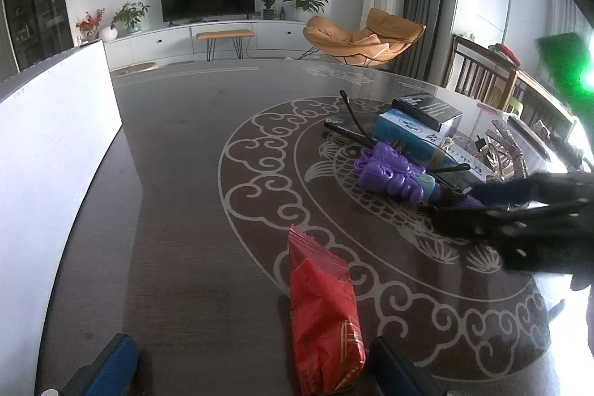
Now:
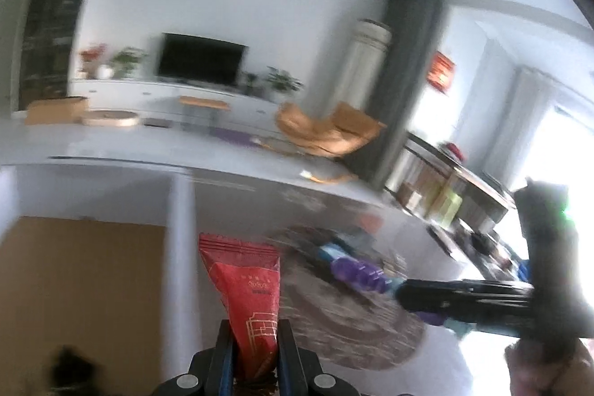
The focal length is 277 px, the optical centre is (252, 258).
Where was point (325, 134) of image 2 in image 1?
[364, 40]
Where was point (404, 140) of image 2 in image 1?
[451, 44]
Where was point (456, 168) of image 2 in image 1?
[516, 72]
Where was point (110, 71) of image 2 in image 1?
[115, 32]
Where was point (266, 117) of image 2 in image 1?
[295, 36]
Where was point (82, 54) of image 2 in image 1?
[81, 25]
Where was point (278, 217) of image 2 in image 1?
[300, 91]
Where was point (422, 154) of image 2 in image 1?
[474, 57]
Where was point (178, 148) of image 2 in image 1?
hidden
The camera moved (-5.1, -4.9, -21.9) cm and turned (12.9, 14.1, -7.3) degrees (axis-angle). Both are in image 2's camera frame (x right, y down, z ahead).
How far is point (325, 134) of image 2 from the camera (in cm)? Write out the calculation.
In image 1: (364, 40)
Lens distortion: too large to triangulate
Depth by eye ≈ 184.2 cm
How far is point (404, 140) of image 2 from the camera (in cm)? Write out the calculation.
In image 1: (451, 44)
Lens distortion: too large to triangulate
Depth by eye ≈ 227.0 cm
